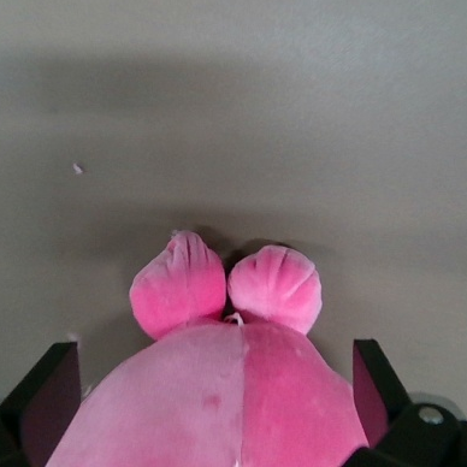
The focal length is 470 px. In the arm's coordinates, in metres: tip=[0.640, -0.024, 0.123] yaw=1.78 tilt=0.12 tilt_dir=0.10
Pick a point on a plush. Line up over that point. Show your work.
Plush: at (237, 391)
Going straight down, the gripper lands at: (230, 228)
Gap right in the image ~ 0.005 m
Gap up in the image ~ -0.042 m
Image right, in the arm's axes = (cos(yaw), sin(yaw)) = (cos(1.78), sin(1.78)) = (-0.208, 0.978)
Image up, in the arm's axes = (-sin(yaw), cos(yaw)) = (-0.978, -0.208)
Move = gap right * image right + gap up * image up = 0.005 * (-0.208, 0.978) + (-0.042) * (-0.978, -0.208) = (0.040, 0.014) m
Goal = tip + move = (0.640, -0.024) + (0.040, 0.014) = (0.680, -0.010) m
Length of the move = sqrt(0.040**2 + 0.014**2) = 0.042 m
Already lined up (within 0.02 m)? 0.042 >= 0.02, so no
